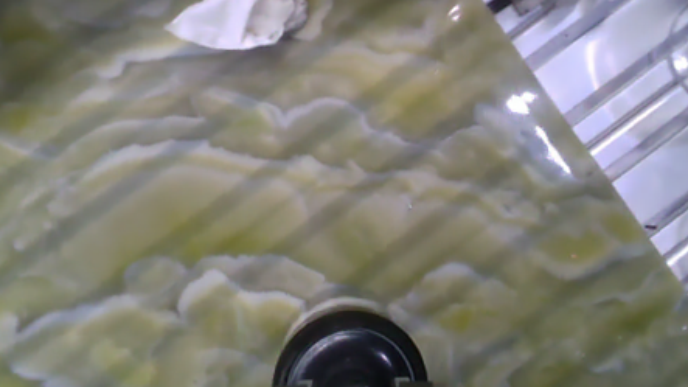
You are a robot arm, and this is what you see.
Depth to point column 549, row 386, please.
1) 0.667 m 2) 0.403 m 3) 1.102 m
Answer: 2)
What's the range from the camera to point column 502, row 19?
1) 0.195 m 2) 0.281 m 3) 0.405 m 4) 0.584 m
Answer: 3)
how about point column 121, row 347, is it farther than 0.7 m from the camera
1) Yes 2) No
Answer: 2)
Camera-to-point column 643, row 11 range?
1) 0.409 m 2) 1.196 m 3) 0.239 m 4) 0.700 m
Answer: 1)
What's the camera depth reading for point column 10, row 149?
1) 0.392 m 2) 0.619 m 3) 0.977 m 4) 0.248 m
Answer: 1)
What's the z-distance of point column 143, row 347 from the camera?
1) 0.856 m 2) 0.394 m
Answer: 2)
